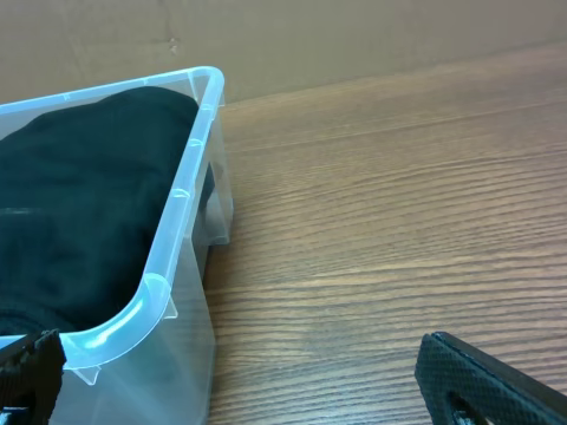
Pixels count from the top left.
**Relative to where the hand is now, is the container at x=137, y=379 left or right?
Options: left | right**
left

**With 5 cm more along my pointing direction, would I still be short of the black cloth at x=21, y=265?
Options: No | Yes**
Yes

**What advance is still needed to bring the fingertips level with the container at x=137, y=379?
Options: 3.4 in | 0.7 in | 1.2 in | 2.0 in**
2.0 in

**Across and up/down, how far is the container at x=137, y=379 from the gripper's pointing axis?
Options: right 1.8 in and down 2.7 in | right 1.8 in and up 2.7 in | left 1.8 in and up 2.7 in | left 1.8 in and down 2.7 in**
left 1.8 in and down 2.7 in

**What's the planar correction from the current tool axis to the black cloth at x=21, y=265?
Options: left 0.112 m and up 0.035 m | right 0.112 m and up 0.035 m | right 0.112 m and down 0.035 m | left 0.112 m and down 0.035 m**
left 0.112 m and down 0.035 m

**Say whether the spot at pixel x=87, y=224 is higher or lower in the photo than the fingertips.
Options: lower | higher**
higher

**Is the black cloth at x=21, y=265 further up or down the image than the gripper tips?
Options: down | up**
up

